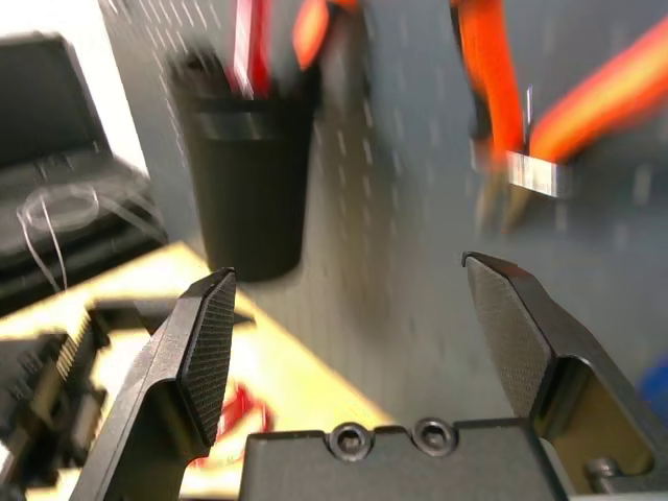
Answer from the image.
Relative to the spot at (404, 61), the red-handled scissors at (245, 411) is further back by 7.2 in.
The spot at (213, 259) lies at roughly 9.9 in from the camera.
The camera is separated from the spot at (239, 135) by 8.2 in.
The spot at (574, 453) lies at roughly 3.2 in from the camera.
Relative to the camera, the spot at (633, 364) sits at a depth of 8.2 in.
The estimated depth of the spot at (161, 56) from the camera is 16.6 in.
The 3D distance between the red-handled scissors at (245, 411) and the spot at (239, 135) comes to 11.4 in.
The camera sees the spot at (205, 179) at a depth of 8.8 in.
